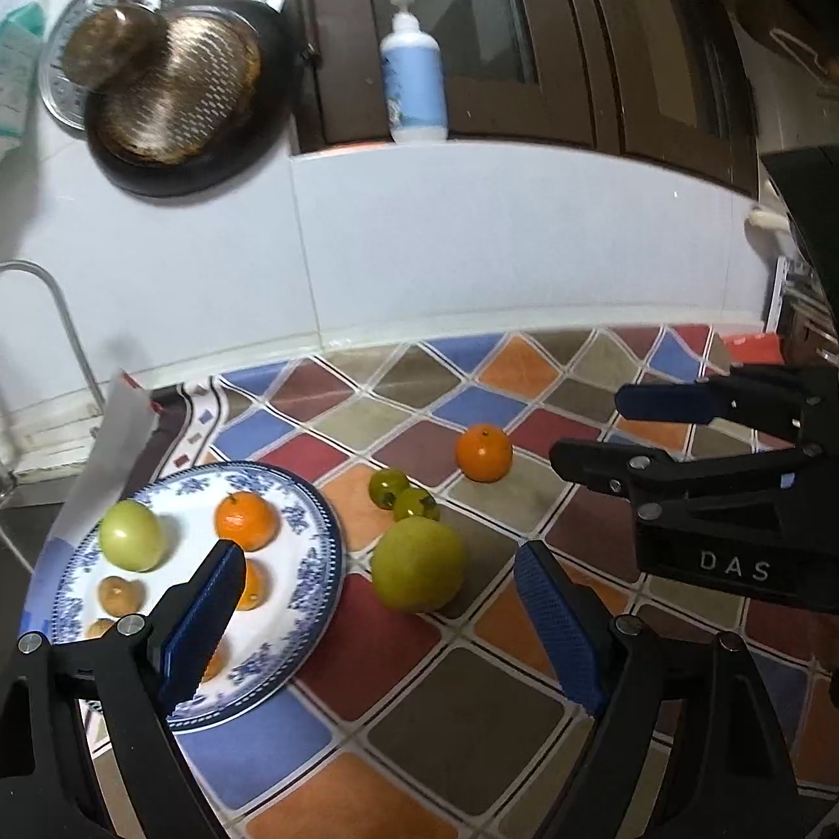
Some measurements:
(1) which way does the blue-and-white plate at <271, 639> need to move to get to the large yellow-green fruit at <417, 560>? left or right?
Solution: Right.
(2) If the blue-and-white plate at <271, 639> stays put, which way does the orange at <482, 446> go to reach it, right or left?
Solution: Left.
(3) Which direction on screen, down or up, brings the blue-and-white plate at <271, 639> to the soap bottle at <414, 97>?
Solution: Up.
